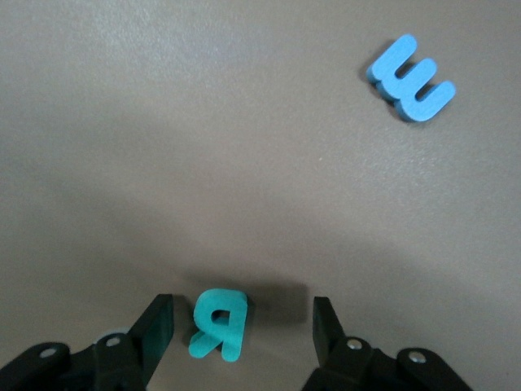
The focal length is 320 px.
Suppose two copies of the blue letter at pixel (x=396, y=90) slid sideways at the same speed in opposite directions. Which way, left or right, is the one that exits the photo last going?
Left.

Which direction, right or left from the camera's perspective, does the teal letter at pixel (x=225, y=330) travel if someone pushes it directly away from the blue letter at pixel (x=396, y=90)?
Left.

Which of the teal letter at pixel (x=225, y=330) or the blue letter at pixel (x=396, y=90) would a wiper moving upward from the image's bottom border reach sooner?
The teal letter.

